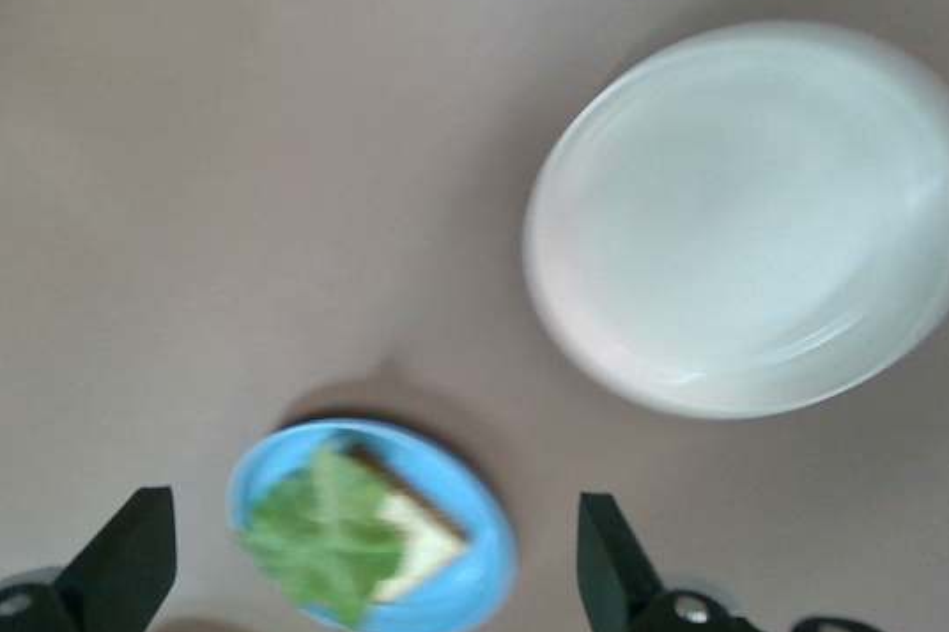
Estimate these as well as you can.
If the image centre were the origin and the x-axis pointed left, would the leaf's x value be positive or negative?
(A) negative (B) positive
Answer: B
Which vertical edge of the frame is the closest one to the leaf, left or right?
(A) right (B) left
Answer: B
